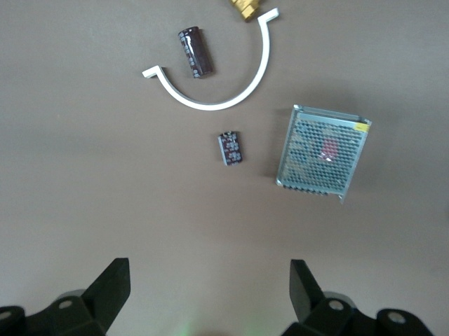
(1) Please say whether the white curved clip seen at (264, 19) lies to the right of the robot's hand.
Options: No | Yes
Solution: Yes
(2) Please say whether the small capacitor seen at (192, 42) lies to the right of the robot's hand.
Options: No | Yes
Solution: No
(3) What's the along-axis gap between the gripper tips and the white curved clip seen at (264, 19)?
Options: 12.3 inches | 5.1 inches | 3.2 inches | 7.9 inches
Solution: 7.9 inches
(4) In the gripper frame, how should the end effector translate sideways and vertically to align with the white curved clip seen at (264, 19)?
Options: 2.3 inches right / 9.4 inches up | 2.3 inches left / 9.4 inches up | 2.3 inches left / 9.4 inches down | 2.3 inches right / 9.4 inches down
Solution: 2.3 inches right / 9.4 inches up
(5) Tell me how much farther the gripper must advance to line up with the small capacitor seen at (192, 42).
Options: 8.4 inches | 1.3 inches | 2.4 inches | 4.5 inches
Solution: 8.4 inches
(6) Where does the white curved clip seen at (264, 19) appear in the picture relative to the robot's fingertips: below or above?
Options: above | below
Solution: above
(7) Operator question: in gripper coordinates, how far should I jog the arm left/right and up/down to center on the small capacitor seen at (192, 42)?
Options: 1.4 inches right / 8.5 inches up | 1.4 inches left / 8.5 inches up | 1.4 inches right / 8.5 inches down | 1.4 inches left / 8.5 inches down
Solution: 1.4 inches left / 8.5 inches up
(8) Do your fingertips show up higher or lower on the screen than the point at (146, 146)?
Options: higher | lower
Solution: lower
